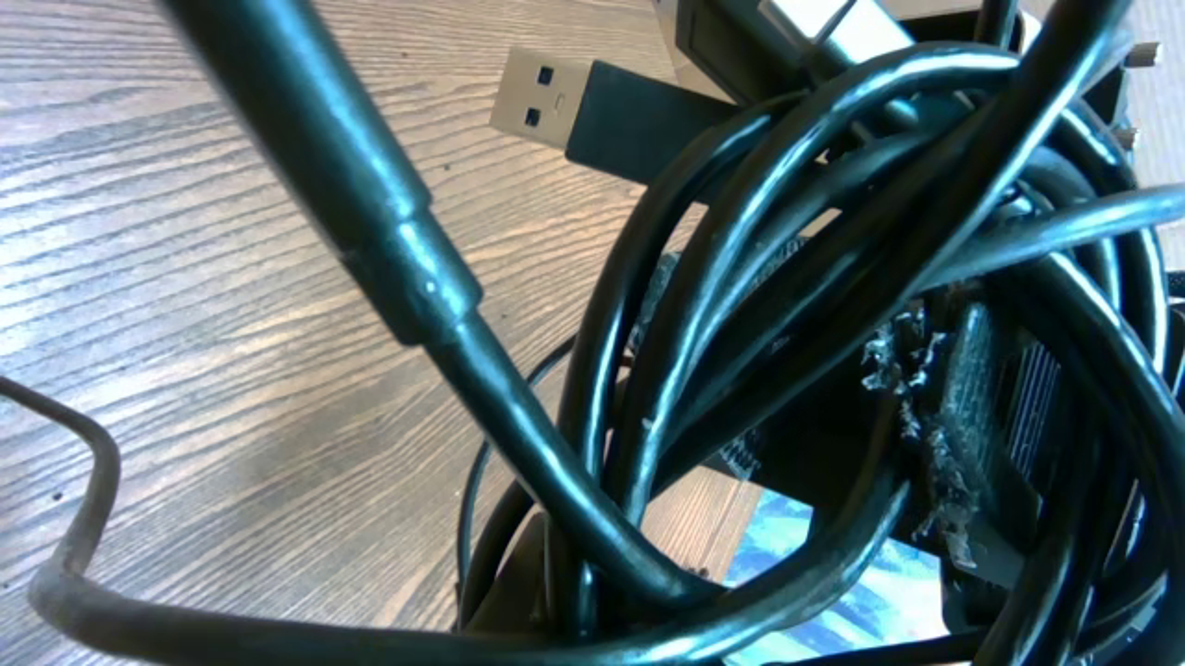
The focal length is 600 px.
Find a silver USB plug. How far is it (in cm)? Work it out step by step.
Position in the image: (541, 89)
Edge pixels: (501, 85), (579, 108)
Apparent size = sqrt((579 - 501)^2 + (108 - 85)^2) = 81 px
Actual size: about 1.2 cm
Distance = focal length * actual size / apparent size = 600 * 1.2 / 81 = 8.9 cm
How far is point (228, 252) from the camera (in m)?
0.294
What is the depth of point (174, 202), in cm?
27.8
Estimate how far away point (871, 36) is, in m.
0.098
